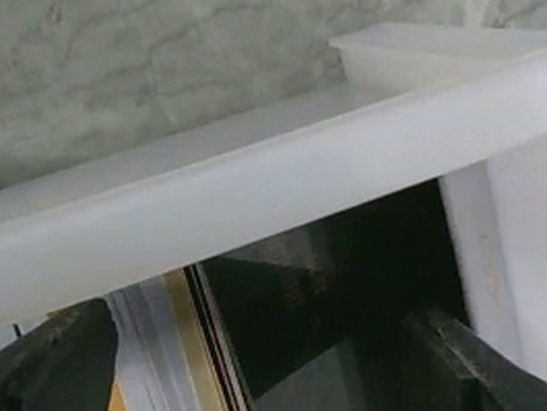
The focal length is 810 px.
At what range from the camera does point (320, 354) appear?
159mm

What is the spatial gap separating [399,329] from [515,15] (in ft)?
0.255

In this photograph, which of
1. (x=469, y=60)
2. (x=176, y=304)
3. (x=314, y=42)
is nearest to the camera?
(x=469, y=60)

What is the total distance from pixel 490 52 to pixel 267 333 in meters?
0.066

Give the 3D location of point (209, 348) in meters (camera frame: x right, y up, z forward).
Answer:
(-0.012, -0.027, 0.156)

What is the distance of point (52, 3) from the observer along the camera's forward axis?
15.8cm

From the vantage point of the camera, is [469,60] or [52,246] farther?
[469,60]

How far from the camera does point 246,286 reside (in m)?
0.152

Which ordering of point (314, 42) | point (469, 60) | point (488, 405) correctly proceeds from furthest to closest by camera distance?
point (314, 42), point (469, 60), point (488, 405)

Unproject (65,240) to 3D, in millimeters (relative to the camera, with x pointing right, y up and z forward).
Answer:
(-24, -4, 92)

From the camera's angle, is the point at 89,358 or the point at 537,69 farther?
the point at 89,358

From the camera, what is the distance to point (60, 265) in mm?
93

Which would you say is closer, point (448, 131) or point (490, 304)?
point (448, 131)

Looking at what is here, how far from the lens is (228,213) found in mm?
96

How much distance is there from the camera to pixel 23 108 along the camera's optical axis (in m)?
0.161

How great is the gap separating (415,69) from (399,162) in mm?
43

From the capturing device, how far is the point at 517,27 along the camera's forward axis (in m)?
0.186

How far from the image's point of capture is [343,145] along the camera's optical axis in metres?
0.098

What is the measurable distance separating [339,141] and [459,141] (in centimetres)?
1.6

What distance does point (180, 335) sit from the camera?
15.5 cm

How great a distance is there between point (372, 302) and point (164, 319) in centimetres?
4.1

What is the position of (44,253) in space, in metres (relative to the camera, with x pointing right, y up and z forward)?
(-0.026, -0.005, 0.092)
